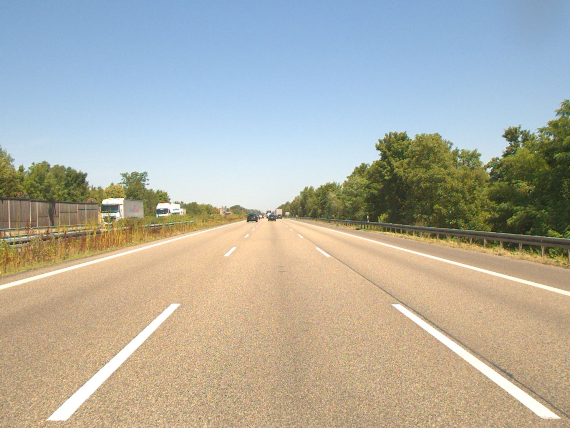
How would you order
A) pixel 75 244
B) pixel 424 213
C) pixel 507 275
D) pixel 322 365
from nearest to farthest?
pixel 322 365
pixel 507 275
pixel 75 244
pixel 424 213

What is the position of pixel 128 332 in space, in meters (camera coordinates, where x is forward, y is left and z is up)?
(7.99, 2.01, -1.45)

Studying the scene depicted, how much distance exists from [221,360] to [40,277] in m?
9.90

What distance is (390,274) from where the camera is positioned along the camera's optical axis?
15.8 metres

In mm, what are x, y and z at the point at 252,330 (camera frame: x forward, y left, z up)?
(8150, 421, -1453)

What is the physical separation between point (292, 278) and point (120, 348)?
26.7ft

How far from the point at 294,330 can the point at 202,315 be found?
5.53 ft

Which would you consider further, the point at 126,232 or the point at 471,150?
the point at 471,150

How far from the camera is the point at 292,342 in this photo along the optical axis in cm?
746

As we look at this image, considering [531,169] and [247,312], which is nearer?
[247,312]

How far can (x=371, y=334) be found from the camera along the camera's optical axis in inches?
312

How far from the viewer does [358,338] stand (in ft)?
25.1

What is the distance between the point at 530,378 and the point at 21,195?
73.5m

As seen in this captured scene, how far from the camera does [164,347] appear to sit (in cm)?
714

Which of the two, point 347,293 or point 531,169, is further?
point 531,169

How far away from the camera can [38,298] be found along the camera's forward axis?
1131 cm

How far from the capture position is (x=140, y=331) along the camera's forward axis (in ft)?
26.6

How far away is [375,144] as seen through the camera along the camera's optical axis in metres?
61.2

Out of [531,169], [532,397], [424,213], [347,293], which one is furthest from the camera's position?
[424,213]

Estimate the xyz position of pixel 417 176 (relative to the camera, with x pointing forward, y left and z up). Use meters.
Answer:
(50.80, -10.85, 2.91)

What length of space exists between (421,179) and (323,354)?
150ft

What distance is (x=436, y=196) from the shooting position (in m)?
51.4

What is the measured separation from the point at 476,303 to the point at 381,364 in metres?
4.96
